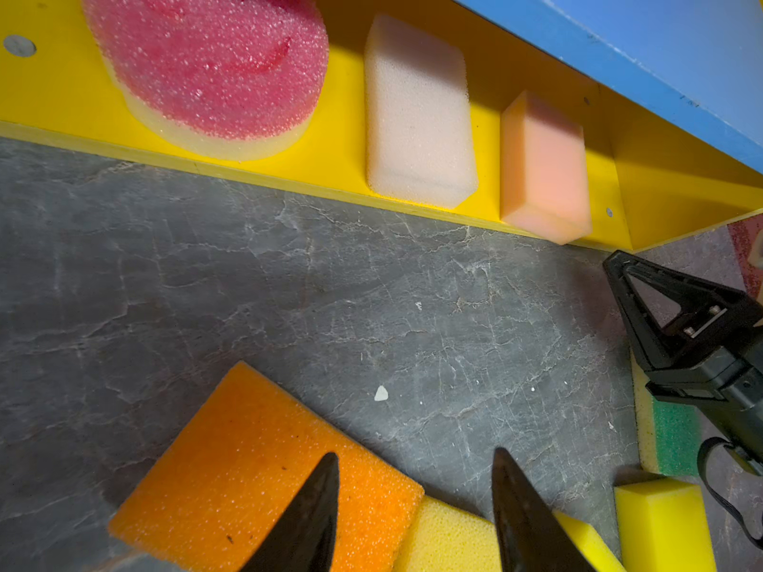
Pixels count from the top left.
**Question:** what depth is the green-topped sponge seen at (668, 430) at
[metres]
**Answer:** 0.291 m

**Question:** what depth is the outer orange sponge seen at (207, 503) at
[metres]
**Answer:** 0.136 m

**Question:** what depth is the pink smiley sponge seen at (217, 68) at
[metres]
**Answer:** 0.143 m

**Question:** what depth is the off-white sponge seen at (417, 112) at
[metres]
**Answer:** 0.207 m

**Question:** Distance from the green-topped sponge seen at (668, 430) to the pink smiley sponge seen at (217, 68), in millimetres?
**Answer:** 410 mm

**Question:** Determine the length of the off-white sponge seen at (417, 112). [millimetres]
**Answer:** 114 mm

